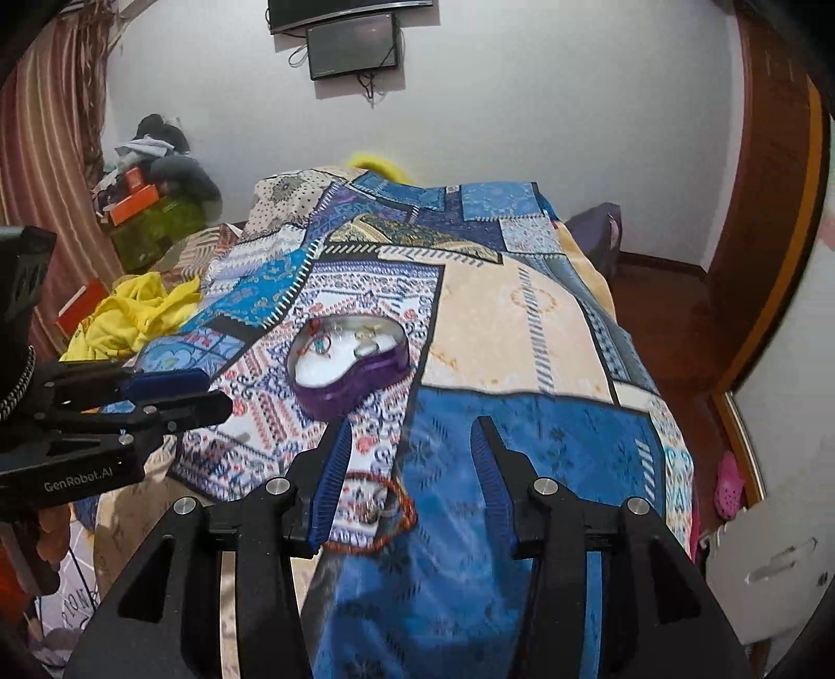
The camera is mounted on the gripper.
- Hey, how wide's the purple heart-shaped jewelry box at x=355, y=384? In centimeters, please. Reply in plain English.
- 9.7 cm, roughly.
